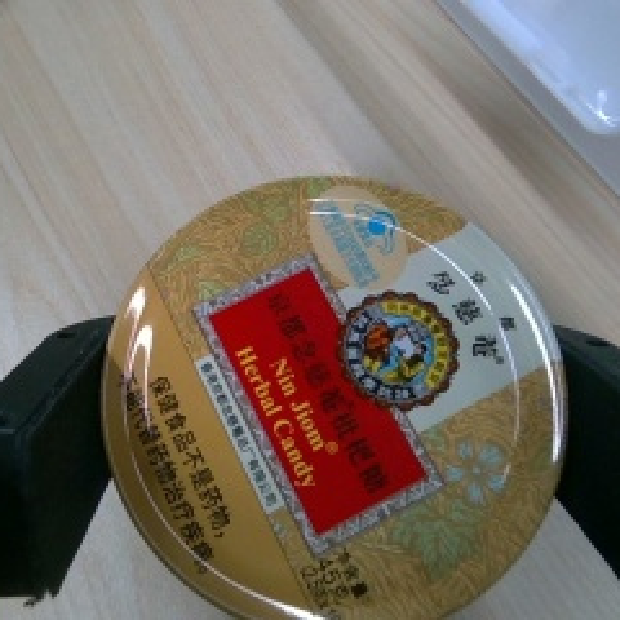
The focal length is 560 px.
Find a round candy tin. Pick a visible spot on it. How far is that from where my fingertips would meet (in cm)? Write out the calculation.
Where the fingertips would meet: at (309, 342), depth ≈ 11.2 cm
Round candy tin: at (337, 412), depth ≈ 7.2 cm
Forward = object depth - fingertip depth = 7.2 - 11.2 = -4.0 cm
Right of the fingertips ≈ 0.0 cm
Down from the fingertips ≈ 0.7 cm
Straight-line distance = sqrt(forward^2 + right^2 + down^2) = sqrt((-4.0)^2 + 0.0^2 + 0.7^2) = 4.1 cm
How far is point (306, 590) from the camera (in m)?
0.07
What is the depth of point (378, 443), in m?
0.07
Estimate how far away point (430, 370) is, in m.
0.07
